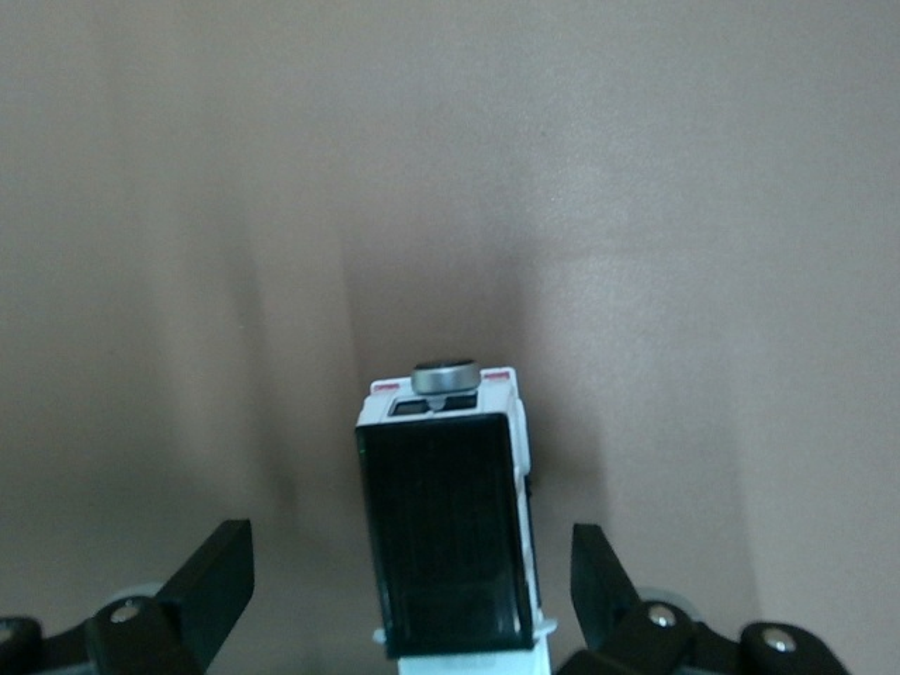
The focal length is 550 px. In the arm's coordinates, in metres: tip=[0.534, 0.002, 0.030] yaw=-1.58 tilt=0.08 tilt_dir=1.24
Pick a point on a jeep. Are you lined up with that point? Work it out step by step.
Jeep: at (450, 540)
Going straight down, the gripper lands at: (417, 537)
Offset right in the image ≈ 0.012 m
Offset up in the image ≈ 0.008 m
Image right, in the arm's axes = (cos(yaw), sin(yaw)) = (cos(-1.58), sin(-1.58)) = (-0.009, -1.000)
Image up, in the arm's axes = (-sin(yaw), cos(yaw)) = (1.000, -0.009)
Move = offset right × image right + offset up × image up = 0.012 × (-0.009, -1.000) + 0.008 × (1.000, -0.009) = (0.008, -0.012) m
Target = tip + move = (0.534, 0.002) + (0.008, -0.012) = (0.542, -0.010) m
Distance to move = √(0.008² + (-0.012)²) = 0.014 m
Lined up (within 0.02 m)? 0.014 < 0.02, so yes
